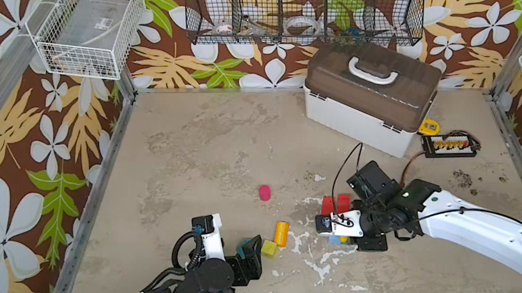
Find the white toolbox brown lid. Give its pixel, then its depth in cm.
(371, 92), 95.9 cm
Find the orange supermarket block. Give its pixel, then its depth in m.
(283, 229), 0.926 m
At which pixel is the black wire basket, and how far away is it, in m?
(237, 2), 0.990 m
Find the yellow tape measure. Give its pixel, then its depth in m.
(428, 127), 1.112 m
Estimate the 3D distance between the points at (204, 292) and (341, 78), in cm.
63.9
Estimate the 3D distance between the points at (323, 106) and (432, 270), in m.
0.475
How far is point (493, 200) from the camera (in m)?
0.991
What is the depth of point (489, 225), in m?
0.521
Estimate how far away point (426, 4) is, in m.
1.028
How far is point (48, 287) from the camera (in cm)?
87.1
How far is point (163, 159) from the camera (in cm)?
107.0
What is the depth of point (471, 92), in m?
1.261
